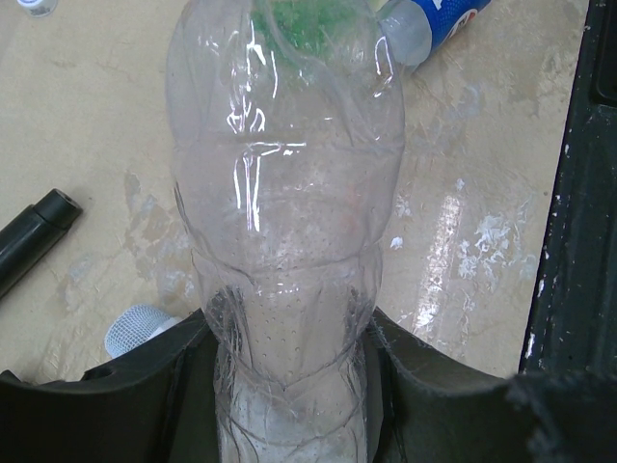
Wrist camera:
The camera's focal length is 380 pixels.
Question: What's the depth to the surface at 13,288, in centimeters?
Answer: 29.8 cm

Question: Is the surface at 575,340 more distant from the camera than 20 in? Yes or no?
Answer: no

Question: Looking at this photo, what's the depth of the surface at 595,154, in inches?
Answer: 11.6 in

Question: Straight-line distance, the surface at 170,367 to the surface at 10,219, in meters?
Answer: 0.327 m

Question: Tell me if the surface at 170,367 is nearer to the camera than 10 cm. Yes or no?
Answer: yes

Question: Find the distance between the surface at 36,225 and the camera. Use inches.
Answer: 11.0 in

